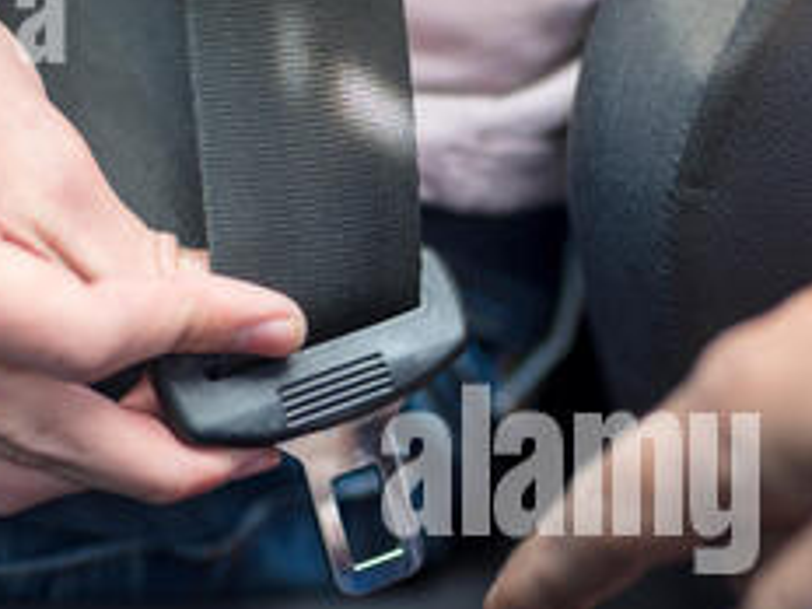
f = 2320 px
To fit around the seat belt buckle tongue at column 334, row 425, the fingers should spread 2.0 inches.
